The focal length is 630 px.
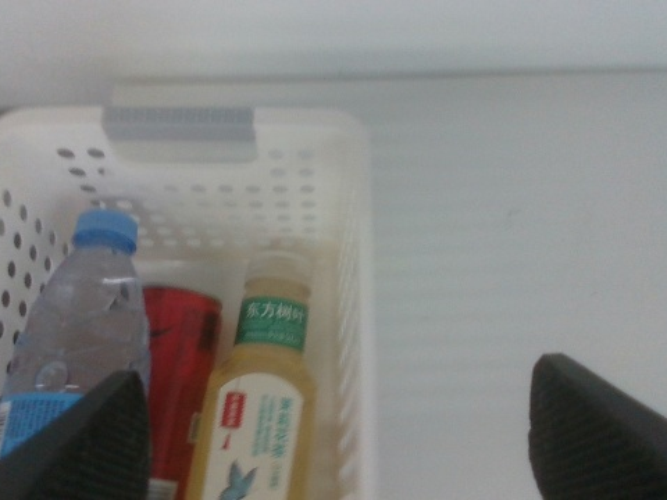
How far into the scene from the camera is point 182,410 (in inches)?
12.62

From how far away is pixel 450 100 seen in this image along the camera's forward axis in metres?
0.485

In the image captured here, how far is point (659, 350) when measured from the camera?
1.303 ft

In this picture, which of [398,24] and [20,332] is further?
[398,24]

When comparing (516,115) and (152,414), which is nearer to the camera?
(152,414)

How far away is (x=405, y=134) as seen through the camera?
0.473 meters

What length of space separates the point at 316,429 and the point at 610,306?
0.207 meters

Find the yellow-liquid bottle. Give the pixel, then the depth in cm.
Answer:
(261, 389), 31.0 cm

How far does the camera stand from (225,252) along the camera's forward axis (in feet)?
1.343

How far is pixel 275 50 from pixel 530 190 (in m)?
0.211

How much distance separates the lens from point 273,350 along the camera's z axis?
331 millimetres

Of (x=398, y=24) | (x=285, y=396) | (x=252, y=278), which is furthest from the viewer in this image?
(x=398, y=24)

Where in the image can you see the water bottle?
[67, 347]

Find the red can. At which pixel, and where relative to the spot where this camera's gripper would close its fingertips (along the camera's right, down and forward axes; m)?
(178, 368), offset (-0.085, 0.034, 0.214)

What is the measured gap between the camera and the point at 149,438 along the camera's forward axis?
117 millimetres

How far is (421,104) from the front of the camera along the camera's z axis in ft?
1.589

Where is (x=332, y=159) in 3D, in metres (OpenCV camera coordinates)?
(0.000, -0.046, 0.320)

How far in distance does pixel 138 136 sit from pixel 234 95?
178 mm

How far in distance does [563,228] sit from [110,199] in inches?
11.68

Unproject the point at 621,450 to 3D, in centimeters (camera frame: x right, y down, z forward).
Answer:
(4.0, 2.8, 8.7)

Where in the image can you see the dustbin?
(352, 250)
